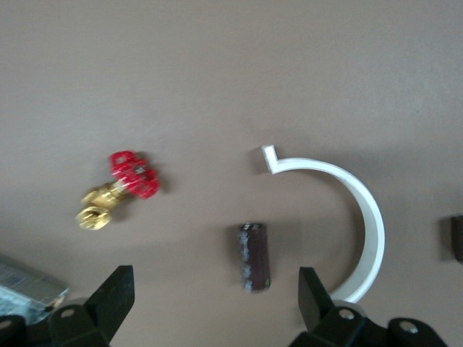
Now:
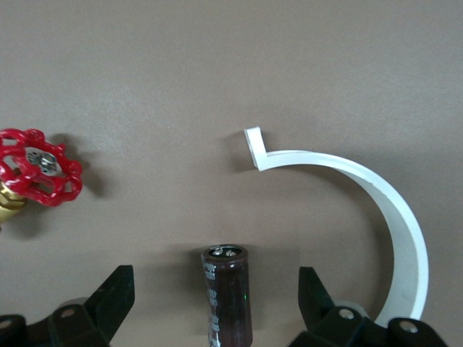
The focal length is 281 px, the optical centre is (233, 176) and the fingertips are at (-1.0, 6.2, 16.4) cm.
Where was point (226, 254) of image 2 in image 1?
[252, 228]
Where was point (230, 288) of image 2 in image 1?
[255, 251]
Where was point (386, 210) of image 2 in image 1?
[358, 199]
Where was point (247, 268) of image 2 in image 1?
[266, 237]
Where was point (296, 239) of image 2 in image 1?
[298, 218]
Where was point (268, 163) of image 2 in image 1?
[278, 169]
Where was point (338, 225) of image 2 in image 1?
[326, 209]
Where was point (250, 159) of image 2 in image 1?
[266, 166]
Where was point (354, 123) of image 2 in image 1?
[336, 139]
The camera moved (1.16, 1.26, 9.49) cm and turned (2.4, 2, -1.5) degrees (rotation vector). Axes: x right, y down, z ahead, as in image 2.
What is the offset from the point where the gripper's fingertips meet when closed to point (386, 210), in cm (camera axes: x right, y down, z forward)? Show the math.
Match in image 1: (358, 199)
Lens distortion: small
Corrected for the turn = (358, 199) rotated by (-2.4, -2, 1.5) degrees = (346, 214)
Shift in x = 346 - 386 = -40 px
Pixels from centre = 346 - 233 = 113 px
Depth = (focal length * move right - pixels from centre * move ahead) / shift = (281 * 1.16 - 113 * 9.49) / (-40) = (325.96 - 1072.37) / (-40) = -746.41 / (-40) = 18.7 cm
Right of the camera = (x - centre x) * depth / focal length = (386 - 233) * 18.7 / 281 = 10.2 cm
Down from the camera = (y - centre y) * depth / focal length = (210 - 176) * 18.7 / 281 = 2.3 cm
From the fingertips = (right, down, depth) - fingertips = (10.2, 2.3, 18.7) - (-1.0, 6.2, 16.4) = (11.2, -3.9, 2.3) cm
Between the fingers? no
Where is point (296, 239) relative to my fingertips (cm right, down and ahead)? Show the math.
Match in image 1: (298, 218)
Lens distortion: small
Corrected for the turn = (298, 218) rotated by (-2.4, -2, 1.5) degrees = (287, 231)
Shift in x = 287 - 296 = -9 px, too small to triangulate
Depth ≈ 19.6 cm
Right of the camera = (x - centre x) * depth / focal length = (296 - 233) * 19.6 / 281 = 4.4 cm
Down from the camera = (y - centre y) * depth / focal length = (239 - 176) * 19.6 / 281 = 4.4 cm
From the fingertips = (right, down, depth) - fingertips = (4.4, 4.4, 19.6) - (-1.0, 6.2, 16.4) = (5.4, -1.8, 3.2) cm
Between the fingers? no
